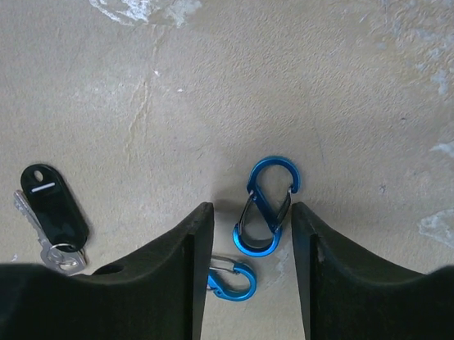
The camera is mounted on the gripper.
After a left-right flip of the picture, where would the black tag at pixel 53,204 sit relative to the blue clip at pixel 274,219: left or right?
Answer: right
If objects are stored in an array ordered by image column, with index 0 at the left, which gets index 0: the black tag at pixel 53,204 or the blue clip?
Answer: the black tag
